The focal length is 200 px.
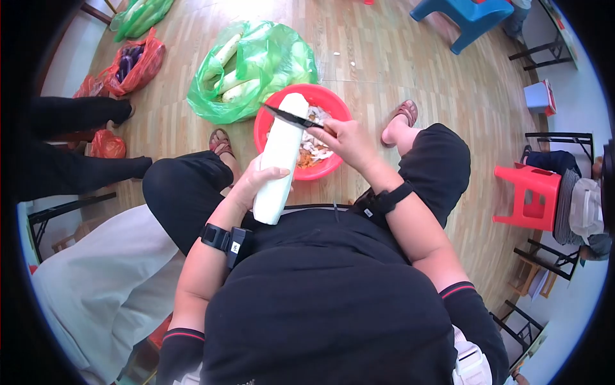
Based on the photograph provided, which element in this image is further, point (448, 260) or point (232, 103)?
point (232, 103)

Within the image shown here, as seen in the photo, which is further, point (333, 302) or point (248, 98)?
point (248, 98)

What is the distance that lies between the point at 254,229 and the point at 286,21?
34.50 inches

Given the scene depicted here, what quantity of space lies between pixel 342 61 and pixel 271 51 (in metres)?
0.31

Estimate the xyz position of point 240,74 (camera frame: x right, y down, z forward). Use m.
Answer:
(-0.253, -0.374, 0.531)

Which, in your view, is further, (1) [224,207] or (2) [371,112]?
(2) [371,112]

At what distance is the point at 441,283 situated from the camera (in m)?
0.21

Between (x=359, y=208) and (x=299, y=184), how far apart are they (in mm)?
392

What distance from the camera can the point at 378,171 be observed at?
1.035 feet

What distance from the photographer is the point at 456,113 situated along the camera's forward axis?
2.497 feet

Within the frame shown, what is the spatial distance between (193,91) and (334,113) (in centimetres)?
49.7

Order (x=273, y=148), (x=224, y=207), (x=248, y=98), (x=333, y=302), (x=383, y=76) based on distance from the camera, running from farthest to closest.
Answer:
1. (x=383, y=76)
2. (x=248, y=98)
3. (x=273, y=148)
4. (x=224, y=207)
5. (x=333, y=302)

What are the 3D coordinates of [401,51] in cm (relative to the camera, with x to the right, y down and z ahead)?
(38.8, -64.1, 69.2)

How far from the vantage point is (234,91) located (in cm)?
59.9

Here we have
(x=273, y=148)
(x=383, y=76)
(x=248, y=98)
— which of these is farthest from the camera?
(x=383, y=76)

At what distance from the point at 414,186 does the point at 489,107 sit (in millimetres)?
1081

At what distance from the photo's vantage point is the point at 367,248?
26.5 centimetres

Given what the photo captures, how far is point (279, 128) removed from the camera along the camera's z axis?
34.2 centimetres

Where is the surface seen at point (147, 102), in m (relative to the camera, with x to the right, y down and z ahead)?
(-0.813, -0.411, 0.604)

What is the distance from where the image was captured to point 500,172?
33.03 inches

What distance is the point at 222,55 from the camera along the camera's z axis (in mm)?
586

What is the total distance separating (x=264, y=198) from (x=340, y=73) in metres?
0.63

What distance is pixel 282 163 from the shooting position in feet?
1.11
